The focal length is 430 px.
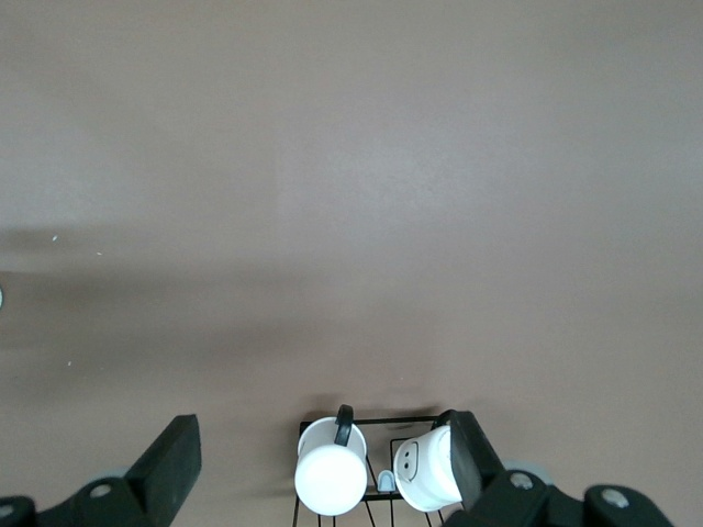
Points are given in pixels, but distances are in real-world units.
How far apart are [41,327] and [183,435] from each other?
63.1 cm

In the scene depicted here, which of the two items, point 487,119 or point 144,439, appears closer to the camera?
point 487,119

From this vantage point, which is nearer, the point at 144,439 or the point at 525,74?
the point at 525,74

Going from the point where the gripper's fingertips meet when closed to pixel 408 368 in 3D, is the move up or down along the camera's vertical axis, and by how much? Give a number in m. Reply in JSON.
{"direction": "down", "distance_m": 0.098}

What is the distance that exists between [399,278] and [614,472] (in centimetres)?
48.6

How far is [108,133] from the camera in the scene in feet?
1.921

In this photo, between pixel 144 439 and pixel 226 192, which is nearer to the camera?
pixel 226 192

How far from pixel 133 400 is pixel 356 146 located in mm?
504

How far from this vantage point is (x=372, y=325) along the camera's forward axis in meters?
0.639

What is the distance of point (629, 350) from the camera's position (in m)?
0.662

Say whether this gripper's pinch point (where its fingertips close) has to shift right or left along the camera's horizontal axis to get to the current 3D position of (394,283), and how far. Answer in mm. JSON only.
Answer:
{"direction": "right", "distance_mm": 71}

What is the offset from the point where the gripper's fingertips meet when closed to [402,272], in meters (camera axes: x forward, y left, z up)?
(0.466, -0.082, 0.048)

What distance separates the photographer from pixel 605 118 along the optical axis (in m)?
0.613

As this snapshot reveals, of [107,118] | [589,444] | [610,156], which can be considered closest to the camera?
[107,118]

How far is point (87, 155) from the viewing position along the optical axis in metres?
0.588

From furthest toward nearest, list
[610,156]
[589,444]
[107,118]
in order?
[589,444] → [610,156] → [107,118]

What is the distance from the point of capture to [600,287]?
647 mm

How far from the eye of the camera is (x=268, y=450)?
0.659m

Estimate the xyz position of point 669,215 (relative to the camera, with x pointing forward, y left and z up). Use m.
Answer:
(0.636, -0.476, 0.075)

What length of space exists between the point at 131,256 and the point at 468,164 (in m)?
0.505

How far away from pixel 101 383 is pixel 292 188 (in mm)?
411

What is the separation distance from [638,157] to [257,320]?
2.011 feet

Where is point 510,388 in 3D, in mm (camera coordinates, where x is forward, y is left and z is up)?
(662, -244, -192)

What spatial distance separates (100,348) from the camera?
62.6 centimetres

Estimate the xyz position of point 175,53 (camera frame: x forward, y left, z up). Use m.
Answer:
(0.575, 0.244, 0.290)

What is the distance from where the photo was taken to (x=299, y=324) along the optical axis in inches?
24.96

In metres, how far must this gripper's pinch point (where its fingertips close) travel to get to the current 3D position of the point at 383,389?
0.510
